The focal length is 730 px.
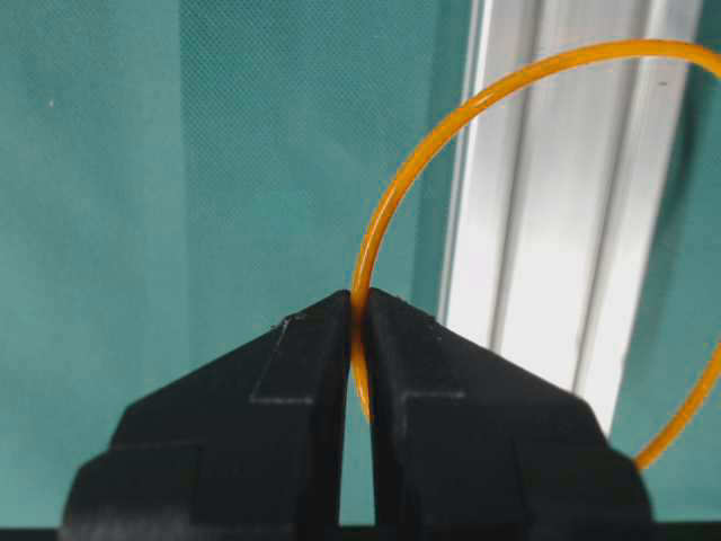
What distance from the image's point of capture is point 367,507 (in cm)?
32.3

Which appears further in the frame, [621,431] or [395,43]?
[621,431]

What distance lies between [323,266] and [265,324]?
0.03 m

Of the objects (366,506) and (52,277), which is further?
(366,506)

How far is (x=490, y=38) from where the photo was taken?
20.4cm

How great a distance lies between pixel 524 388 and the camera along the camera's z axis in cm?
9.1

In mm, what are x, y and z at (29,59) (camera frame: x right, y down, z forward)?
(-106, -72, 237)

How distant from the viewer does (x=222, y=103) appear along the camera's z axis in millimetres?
241

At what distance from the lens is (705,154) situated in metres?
0.24

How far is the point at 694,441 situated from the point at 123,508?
0.28 meters

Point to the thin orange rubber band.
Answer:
(381, 214)

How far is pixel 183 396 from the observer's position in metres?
0.09

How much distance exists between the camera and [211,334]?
27.5 centimetres

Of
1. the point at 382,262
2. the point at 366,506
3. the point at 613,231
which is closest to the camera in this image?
the point at 613,231

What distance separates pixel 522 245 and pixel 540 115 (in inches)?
1.58

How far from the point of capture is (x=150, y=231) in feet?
0.85

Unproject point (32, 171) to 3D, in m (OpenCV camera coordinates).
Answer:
(-0.111, -0.038, 0.251)

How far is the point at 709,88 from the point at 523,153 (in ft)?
0.23
